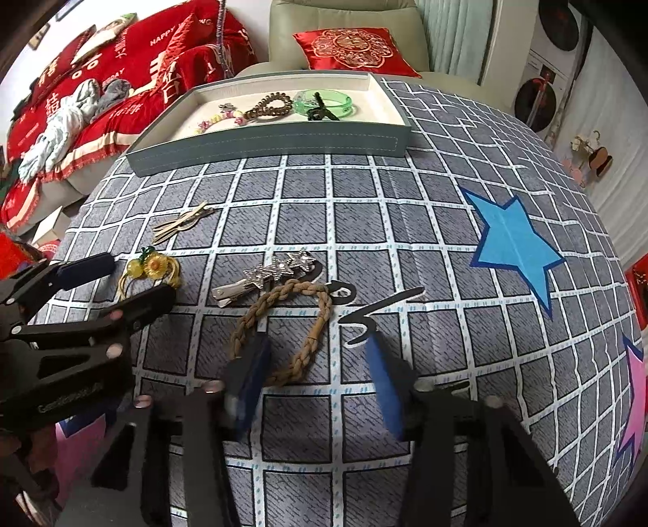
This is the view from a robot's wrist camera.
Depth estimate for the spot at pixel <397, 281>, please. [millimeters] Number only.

143

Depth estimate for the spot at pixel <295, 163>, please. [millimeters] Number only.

201

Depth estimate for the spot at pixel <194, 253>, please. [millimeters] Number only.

157

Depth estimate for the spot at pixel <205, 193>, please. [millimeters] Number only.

187

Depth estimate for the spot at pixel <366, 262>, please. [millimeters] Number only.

151

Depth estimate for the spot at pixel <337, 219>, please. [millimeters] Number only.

168

